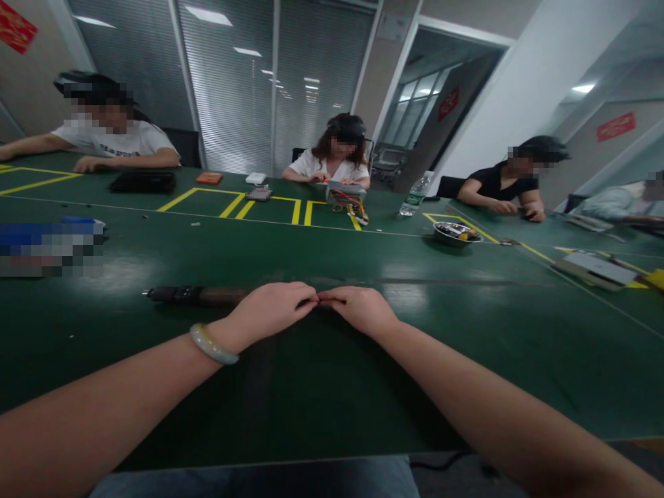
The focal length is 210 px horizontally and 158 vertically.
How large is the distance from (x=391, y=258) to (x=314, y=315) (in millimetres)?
336

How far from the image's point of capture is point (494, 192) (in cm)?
140.0

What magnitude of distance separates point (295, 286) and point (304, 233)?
1.144ft

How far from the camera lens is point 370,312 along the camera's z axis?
318 millimetres

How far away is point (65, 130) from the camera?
0.76 m

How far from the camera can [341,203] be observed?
2.671 ft

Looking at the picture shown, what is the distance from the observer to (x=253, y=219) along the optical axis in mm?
660

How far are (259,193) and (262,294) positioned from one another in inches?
27.43

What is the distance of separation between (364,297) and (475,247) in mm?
620

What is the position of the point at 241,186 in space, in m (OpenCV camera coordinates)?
(-0.385, -0.351, 0.892)

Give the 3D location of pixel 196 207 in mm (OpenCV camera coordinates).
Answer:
(-432, -177, 665)

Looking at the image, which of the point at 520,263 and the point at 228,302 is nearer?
the point at 228,302

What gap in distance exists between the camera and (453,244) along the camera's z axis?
750 mm

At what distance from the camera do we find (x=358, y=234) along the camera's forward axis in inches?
27.19

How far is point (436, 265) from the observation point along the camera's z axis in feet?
1.98

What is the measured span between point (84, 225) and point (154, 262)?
9.58 inches

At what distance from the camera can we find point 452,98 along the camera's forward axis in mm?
2384

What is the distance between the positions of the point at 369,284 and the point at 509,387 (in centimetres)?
27.8

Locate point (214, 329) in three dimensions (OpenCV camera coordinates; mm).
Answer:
(-140, 127, 250)
